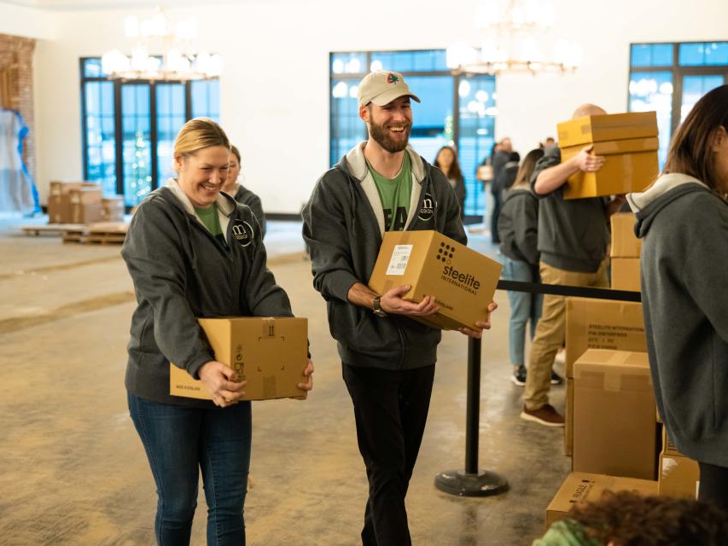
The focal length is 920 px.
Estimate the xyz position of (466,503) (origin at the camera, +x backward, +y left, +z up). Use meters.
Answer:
(-3.62, -0.40, -0.91)

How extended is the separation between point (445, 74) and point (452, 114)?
712 millimetres

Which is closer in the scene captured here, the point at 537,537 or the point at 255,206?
the point at 537,537

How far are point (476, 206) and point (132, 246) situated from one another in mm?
14432

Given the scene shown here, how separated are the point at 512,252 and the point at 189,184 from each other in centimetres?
314

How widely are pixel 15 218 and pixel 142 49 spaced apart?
6737 millimetres

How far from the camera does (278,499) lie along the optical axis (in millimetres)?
3670

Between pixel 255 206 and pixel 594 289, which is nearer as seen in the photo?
pixel 594 289

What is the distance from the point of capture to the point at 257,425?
468cm

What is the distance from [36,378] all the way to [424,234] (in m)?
3.95

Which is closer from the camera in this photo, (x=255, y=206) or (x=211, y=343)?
(x=211, y=343)

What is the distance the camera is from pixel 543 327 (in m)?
4.57

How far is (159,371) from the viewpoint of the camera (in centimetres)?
225

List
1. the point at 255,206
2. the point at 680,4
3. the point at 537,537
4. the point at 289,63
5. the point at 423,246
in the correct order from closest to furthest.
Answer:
the point at 423,246 → the point at 537,537 → the point at 255,206 → the point at 680,4 → the point at 289,63

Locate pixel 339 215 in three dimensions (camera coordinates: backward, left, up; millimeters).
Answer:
(-2586, 69, 161)

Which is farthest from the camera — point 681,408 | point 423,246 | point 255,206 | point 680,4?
point 680,4

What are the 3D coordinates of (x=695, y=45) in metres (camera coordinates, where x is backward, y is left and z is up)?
(-14.57, -5.23, 3.59)

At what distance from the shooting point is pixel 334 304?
8.67ft

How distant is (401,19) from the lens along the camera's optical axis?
52.7 ft

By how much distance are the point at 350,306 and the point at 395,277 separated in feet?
0.63

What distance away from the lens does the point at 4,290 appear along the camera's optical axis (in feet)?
29.9

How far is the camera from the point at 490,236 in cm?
1429

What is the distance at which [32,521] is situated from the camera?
342 centimetres
